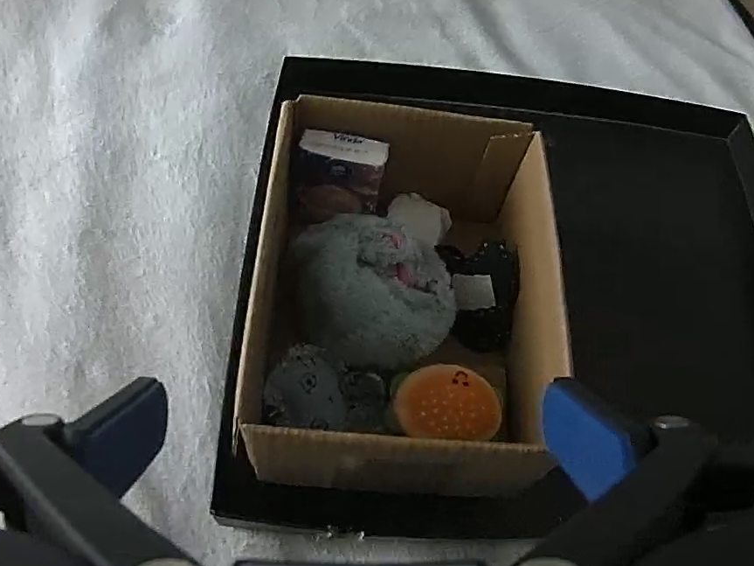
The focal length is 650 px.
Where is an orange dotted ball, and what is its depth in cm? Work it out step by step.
Location: (446, 405)
Endpoints: (394, 399), (500, 404)
Apparent span = √((500 − 394)² + (404 − 399)²) = 106 px
Actual span ≈ 5.3 cm
Distance = focal length × actual span / apparent span = 650 × 5.3 / 106 = 32.5 cm
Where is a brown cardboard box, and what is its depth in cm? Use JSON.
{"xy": [540, 278], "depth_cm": 33.0}
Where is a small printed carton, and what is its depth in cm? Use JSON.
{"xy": [343, 173], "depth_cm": 36.2}
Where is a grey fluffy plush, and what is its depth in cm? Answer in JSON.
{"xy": [370, 283], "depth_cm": 32.2}
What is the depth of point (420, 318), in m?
0.32
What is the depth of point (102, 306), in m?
0.37
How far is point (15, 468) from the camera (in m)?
0.08
